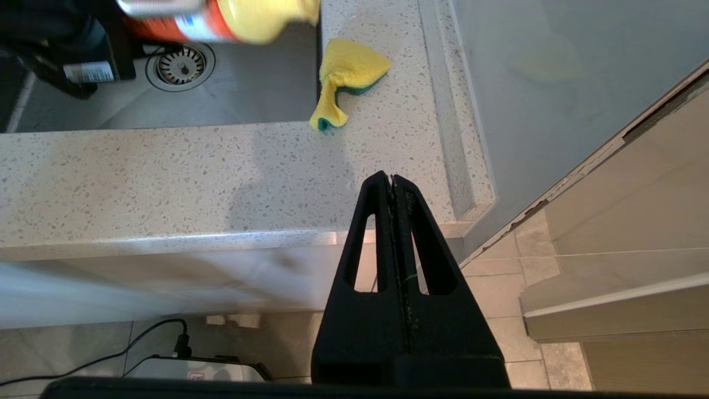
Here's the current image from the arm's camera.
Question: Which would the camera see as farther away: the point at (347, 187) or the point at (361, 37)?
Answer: The point at (361, 37).

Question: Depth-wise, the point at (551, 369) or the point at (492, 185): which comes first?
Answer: The point at (492, 185).

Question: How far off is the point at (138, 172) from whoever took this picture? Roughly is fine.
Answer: 31cm.

